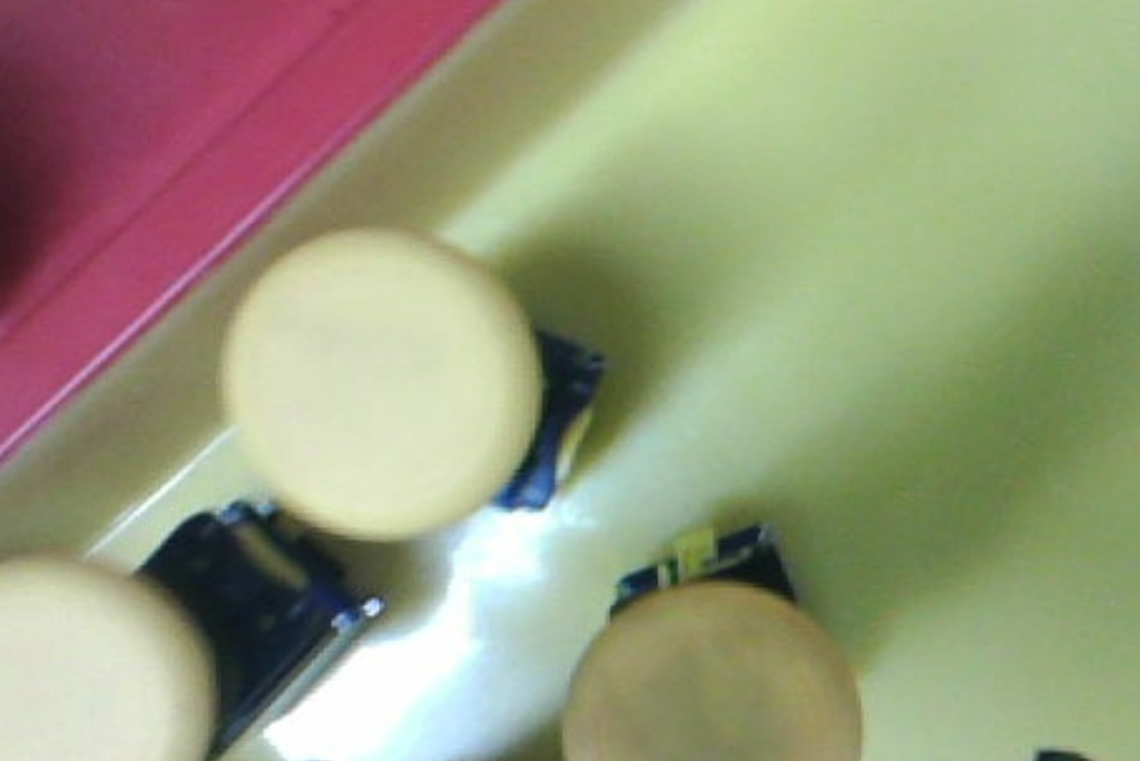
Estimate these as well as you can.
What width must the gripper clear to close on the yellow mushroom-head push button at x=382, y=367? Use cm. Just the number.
3.9

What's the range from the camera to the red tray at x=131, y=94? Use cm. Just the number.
22.6

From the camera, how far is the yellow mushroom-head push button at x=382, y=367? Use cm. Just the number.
15.4

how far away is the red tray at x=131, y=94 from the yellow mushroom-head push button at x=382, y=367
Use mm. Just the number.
112

